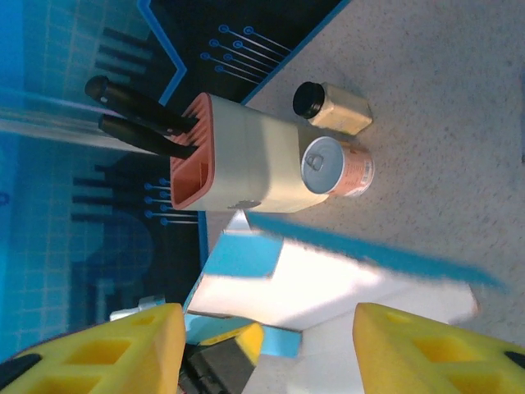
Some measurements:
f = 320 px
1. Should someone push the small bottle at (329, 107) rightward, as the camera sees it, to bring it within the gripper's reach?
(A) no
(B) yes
(A) no
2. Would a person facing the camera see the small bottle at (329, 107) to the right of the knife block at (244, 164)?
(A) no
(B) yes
(A) no
